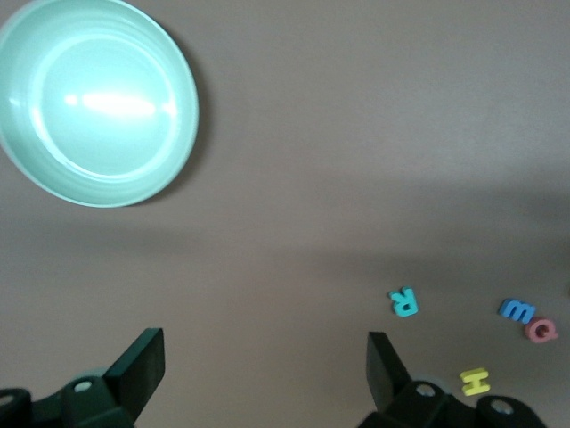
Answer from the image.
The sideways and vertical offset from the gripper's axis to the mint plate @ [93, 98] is 7.4 in to the left and 6.6 in up.
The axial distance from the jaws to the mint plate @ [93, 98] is 7.9 in.
